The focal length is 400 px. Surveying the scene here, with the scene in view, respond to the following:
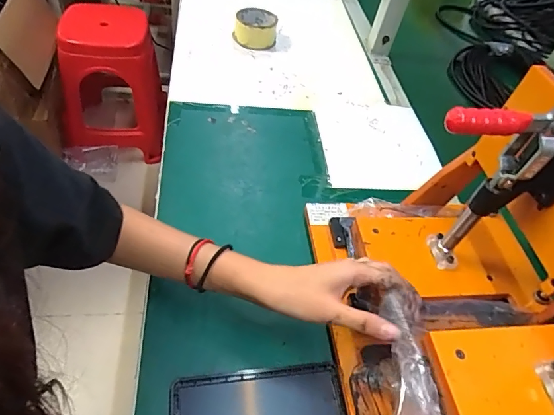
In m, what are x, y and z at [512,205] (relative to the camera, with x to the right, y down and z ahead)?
(0.226, -0.002, 0.385)

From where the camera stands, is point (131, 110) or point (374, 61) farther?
point (131, 110)

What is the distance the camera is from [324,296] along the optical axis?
341 millimetres

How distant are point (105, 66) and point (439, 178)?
1179 mm

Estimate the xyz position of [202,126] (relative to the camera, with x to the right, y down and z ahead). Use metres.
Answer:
(-0.120, -0.130, 0.636)

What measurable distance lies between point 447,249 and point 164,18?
223.1cm

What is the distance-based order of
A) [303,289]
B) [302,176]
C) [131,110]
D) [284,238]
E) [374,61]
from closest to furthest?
[303,289] < [284,238] < [302,176] < [374,61] < [131,110]

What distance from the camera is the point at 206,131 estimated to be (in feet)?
2.07

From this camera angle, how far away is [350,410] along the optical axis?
1.225 ft

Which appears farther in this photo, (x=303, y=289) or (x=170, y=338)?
(x=170, y=338)

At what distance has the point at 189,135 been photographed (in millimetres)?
620

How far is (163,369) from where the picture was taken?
39.7cm

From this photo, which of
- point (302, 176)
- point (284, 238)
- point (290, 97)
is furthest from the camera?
point (290, 97)

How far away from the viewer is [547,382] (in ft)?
1.00

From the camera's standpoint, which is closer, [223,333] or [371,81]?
[223,333]

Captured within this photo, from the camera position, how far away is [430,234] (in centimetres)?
46.0

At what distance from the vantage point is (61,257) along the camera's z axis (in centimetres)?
37.1

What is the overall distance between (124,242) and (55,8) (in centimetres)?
140.7

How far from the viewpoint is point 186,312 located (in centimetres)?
44.7

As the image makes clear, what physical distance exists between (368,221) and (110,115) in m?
1.53

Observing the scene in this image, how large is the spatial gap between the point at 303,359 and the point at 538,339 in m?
0.21

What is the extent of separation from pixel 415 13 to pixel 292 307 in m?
1.33

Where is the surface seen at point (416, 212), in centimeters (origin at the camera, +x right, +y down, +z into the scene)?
(17.3, 0.6, 49.7)
